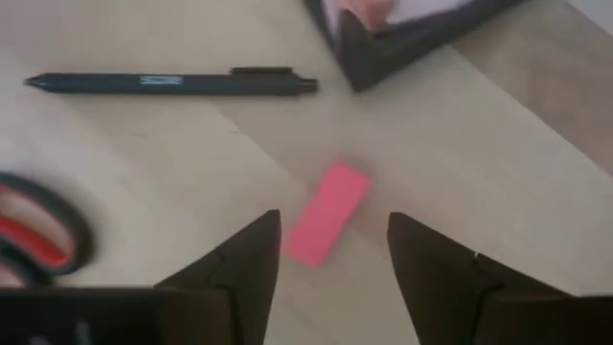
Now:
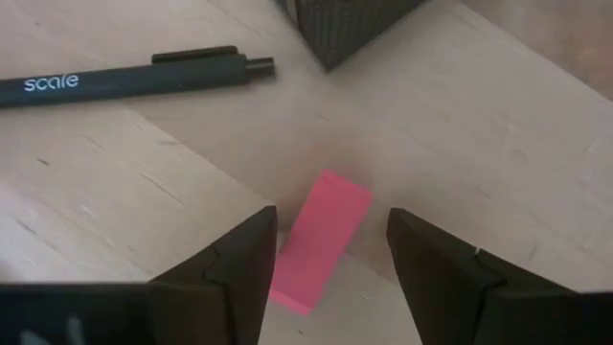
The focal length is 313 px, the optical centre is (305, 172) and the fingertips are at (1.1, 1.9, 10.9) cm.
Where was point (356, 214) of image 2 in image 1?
[361, 195]
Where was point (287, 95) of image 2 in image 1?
[325, 107]
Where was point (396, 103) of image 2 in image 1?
[402, 121]
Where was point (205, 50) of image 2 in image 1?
[270, 68]
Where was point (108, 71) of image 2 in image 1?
[199, 76]
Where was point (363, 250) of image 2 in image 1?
[361, 226]
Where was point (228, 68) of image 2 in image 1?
[285, 83]
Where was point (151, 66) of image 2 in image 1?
[232, 76]
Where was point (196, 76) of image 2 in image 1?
[262, 86]
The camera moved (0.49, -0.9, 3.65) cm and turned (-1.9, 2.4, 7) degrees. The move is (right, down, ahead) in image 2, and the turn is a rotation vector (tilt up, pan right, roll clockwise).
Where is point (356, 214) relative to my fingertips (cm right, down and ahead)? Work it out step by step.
In image 1: (361, 195)
Lens distortion: small
With the camera's turn undone = (361, 195) rotated by (1.9, -2.4, -7) degrees = (349, 178)
Shift in y = 178 - 214 = -36 px
Pixels from centre = 178 - 172 = 6 px
Depth = (focal length * move down - pixels from centre * move ahead) / shift = (313 * (-0.9) - 6 * 3.65) / (-36) = (-281.7 - 21.9) / (-36) = -303.6 / (-36) = 8.4 cm
Right of the camera = (x - centre x) * depth / focal length = (356 - 305) * 8.4 / 313 = 1.4 cm
Down from the camera = (y - centre y) * depth / focal length = (214 - 172) * 8.4 / 313 = 1.1 cm
From the fingertips = (right, down, depth) - fingertips = (1.4, 1.1, 8.4) - (1.1, 1.9, 10.9) = (0.3, -0.8, -2.5) cm
Between the fingers? maybe
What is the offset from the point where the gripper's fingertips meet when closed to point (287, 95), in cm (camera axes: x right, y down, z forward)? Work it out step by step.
In image 1: (325, 107)
Lens distortion: small
With the camera's turn undone = (325, 107) rotated by (1.9, -2.4, -7) degrees = (303, 95)
Shift in x = 303 - 287 = 16 px
Pixels from centre = 303 - 305 = -2 px
Depth = (focal length * move right - pixels from centre * move ahead) / shift = (313 * 0.49 - (-2) * 3.65) / 16 = (153.37 - (-7.3)) / 16 = 160.67 / 16 = 10.0 cm
Right of the camera = (x - centre x) * depth / focal length = (287 - 305) * 10.0 / 313 = -0.6 cm
Down from the camera = (y - centre y) * depth / focal length = (95 - 172) * 10.0 / 313 = -2.5 cm
From the fingertips = (right, down, depth) - fingertips = (-0.6, -2.5, 10.0) - (1.1, 1.9, 10.9) = (-1.7, -4.4, -0.9) cm
Between the fingers? no
